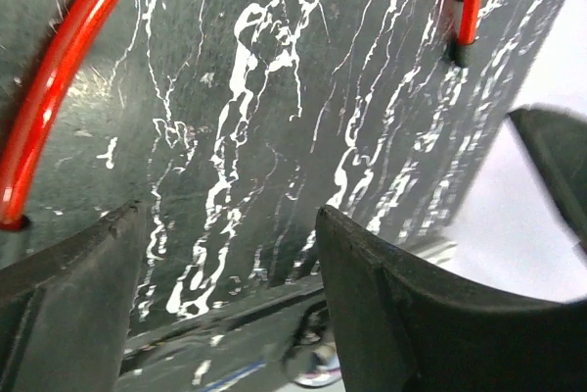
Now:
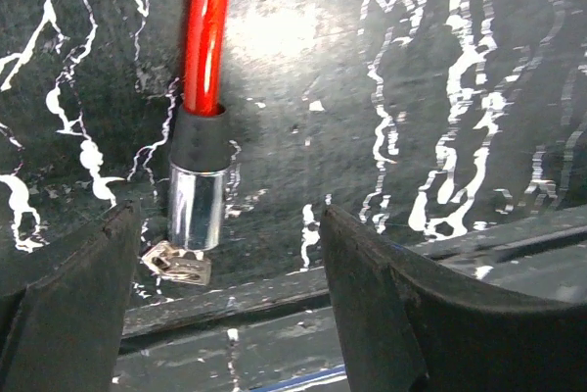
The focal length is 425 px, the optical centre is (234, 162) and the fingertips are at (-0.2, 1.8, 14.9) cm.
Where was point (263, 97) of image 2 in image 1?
[61, 206]
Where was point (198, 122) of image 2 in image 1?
out of view
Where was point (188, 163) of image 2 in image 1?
out of view
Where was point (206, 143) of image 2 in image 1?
[4, 251]
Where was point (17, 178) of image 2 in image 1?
out of view
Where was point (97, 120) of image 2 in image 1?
out of view
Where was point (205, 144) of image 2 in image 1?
[3, 252]
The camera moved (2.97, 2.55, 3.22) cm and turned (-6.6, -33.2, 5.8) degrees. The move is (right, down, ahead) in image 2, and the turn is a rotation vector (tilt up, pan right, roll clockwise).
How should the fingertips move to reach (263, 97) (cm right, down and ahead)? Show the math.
Match in image 1: (61, 206)
Lens distortion: small
With the camera's turn undone = (61, 206) rotated by (6.6, 33.2, -5.8) degrees = (320, 158)
Parallax in y = 158 - 97 = 61 px
Pixels from centre = 158 - 162 = -4 px
Depth = (focal length * move down - pixels from centre * move ahead) / parallax = (425 * 2.55 - (-4) * 3.22) / 61 = (1083.75 - (-12.88)) / 61 = 1096.63 / 61 = 18.0 cm
Right of the camera = (x - centre x) * depth / focal length = (263 - 234) * 18.0 / 425 = 1.2 cm
Down from the camera = (y - centre y) * depth / focal length = (97 - 162) * 18.0 / 425 = -2.8 cm
Offset = (right, down, depth) - fingertips = (1.2, -2.8, 18.0) - (-0.2, 1.8, 14.9) = (1.4, -4.6, 3.1) cm
Between the fingers? no
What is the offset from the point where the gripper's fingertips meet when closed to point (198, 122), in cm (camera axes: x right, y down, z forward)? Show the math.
Match in image 1: out of view, so can't triangulate
Estimated depth ~ 16.0 cm
Right of the camera = (x - centre x) * depth / focal length = (198 - 234) * 16.0 / 425 = -1.4 cm
Down from the camera = (y - centre y) * depth / focal length = (122 - 162) * 16.0 / 425 = -1.5 cm
Offset = (right, down, depth) - fingertips = (-1.4, -1.5, 16.0) - (-0.2, 1.8, 14.9) = (-1.2, -3.3, 1.1) cm
Between the fingers? no
